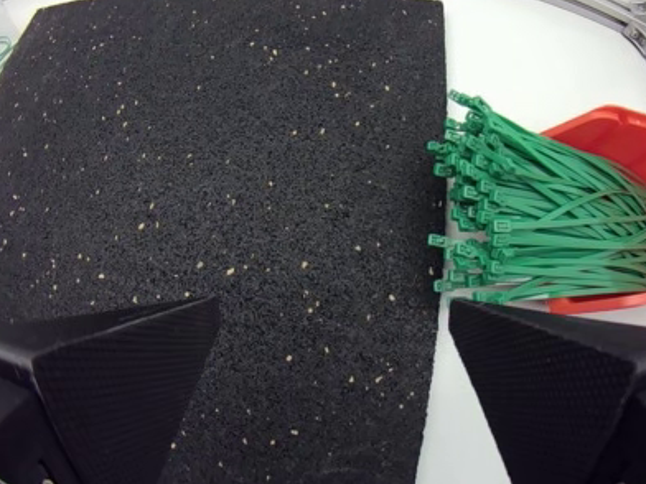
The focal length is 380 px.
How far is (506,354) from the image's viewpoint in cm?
7.3

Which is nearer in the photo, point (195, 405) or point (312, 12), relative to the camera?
point (195, 405)

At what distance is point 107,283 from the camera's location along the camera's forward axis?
0.288 m

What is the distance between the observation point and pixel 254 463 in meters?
0.258

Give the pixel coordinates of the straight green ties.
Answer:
(543, 214)

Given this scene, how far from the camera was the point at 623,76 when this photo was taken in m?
0.350

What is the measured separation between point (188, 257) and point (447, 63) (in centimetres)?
31.5

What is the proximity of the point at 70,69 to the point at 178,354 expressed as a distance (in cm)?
43.7

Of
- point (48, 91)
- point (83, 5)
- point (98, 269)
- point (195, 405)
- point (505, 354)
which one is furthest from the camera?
point (83, 5)

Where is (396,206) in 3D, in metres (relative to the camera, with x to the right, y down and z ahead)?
(0.060, -0.029, 0.300)

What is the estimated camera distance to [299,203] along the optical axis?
0.302 m

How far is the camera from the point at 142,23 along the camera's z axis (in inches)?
13.81

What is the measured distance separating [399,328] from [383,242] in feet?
0.226

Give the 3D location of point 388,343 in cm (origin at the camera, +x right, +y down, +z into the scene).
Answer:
(4.9, 7.8, 27.8)

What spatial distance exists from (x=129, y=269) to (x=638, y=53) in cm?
71.6

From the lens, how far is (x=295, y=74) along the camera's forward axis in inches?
12.94

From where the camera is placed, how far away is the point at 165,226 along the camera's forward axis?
299 millimetres

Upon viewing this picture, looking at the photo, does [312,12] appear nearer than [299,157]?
No
